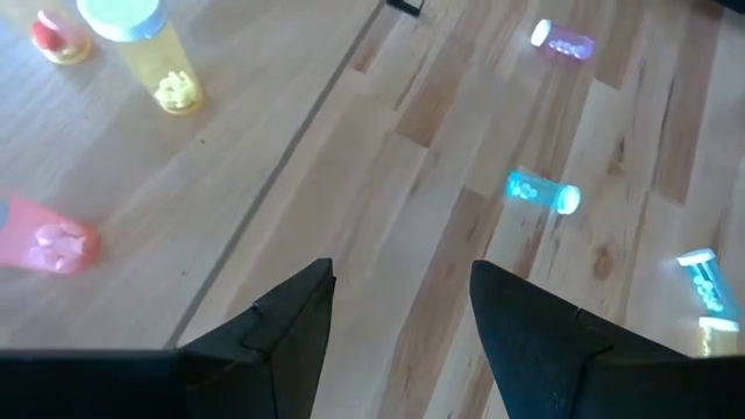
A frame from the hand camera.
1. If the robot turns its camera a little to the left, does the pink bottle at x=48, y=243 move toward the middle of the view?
Yes.
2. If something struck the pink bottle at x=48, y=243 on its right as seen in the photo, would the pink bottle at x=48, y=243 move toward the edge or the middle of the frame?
The edge.
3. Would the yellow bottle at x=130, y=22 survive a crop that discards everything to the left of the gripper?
No.
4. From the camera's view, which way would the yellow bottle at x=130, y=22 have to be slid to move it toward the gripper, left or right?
Right.
